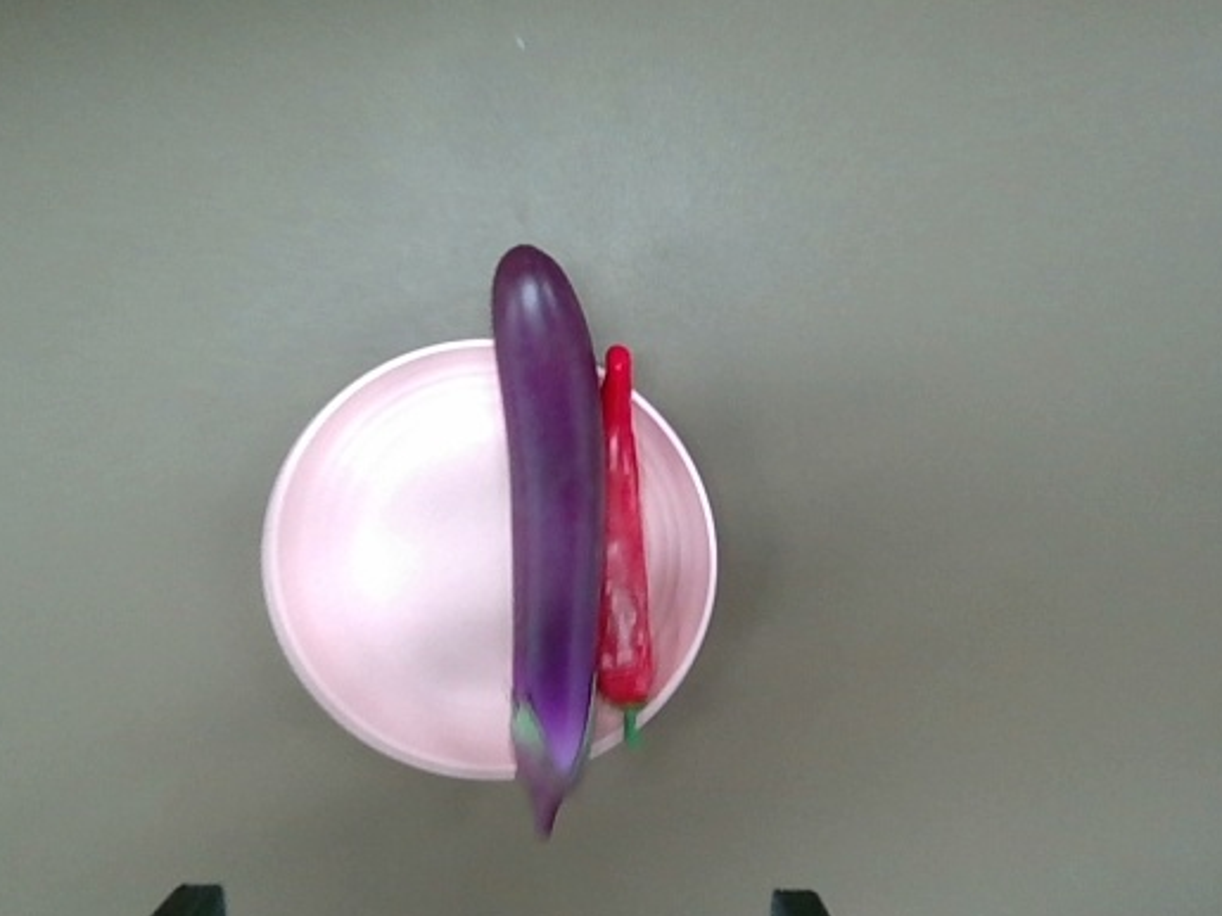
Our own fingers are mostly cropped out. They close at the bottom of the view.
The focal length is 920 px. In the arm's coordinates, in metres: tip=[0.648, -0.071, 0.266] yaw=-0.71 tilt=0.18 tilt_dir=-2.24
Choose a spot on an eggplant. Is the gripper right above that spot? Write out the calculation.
Eggplant: pixel (554, 516)
Where the gripper would land: (529, 574)
Offset right in the picture ≈ 0.010 m
Offset up in the picture ≈ 0.025 m
Picture right, in the arm's axes = (cos(yaw), sin(yaw)) = (cos(-0.71), sin(-0.71)) = (0.758, -0.652)
Picture up, in the arm's axes = (-sin(yaw), cos(yaw)) = (0.652, 0.758)
Move = offset right × picture right + offset up × picture up = 0.010 × (0.758, -0.652) + 0.025 × (0.652, 0.758) = (0.024, 0.012) m
New position = tip + move = (0.648, -0.071) + (0.024, 0.012) = (0.672, -0.059) m
Distance to move = √(0.024² + 0.012²) = 0.027 m
Lined up (within 0.02 m)? 0.027 ≥ 0.02, so no
